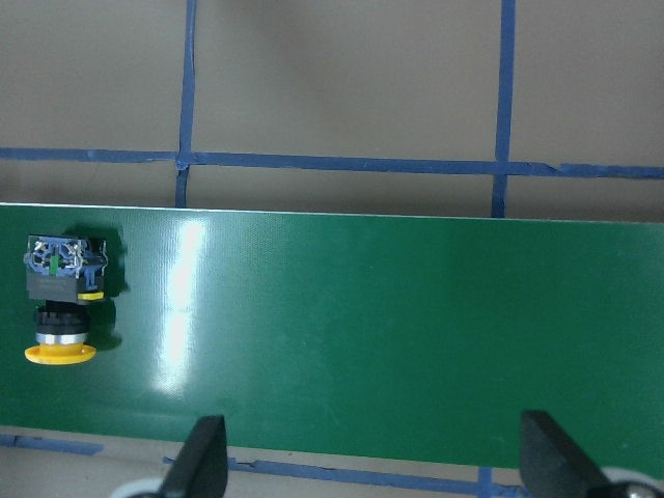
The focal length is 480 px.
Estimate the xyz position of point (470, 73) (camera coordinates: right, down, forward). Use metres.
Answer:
(0.101, -0.130, 0.357)

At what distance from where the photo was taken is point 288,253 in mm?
301

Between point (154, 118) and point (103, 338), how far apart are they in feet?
0.577

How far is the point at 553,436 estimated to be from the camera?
126 millimetres

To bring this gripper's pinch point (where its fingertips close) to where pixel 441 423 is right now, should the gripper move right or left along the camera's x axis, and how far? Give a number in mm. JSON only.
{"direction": "right", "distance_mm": 52}

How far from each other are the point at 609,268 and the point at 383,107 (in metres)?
0.190

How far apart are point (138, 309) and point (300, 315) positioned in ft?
0.349

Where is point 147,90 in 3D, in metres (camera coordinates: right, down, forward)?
(-0.148, -0.126, 0.383)

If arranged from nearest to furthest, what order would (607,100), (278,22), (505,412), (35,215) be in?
(505,412)
(35,215)
(607,100)
(278,22)

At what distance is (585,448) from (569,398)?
30mm

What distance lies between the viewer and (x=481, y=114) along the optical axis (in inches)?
14.02

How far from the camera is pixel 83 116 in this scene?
389mm

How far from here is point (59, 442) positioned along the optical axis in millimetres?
396

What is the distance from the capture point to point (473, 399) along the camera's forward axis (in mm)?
287

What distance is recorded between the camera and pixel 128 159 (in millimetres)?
386

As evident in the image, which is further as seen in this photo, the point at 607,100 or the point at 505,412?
the point at 607,100

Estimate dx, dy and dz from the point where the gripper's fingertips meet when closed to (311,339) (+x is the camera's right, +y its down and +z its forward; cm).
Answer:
(-2.6, -0.1, 13.9)

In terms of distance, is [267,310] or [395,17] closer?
[267,310]

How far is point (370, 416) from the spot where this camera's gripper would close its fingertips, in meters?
0.141

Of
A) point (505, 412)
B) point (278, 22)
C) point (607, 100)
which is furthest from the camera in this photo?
point (278, 22)

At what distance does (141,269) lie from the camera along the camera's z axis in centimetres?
31.2

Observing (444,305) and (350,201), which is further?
(350,201)

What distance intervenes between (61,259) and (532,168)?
326 mm

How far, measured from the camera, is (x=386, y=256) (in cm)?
29.5

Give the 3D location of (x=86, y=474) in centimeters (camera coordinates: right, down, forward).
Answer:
(-20.3, 18.5, 39.4)

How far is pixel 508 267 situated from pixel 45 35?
1.316ft

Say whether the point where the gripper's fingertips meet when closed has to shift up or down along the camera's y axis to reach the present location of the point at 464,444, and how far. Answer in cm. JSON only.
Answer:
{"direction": "down", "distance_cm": 5.9}
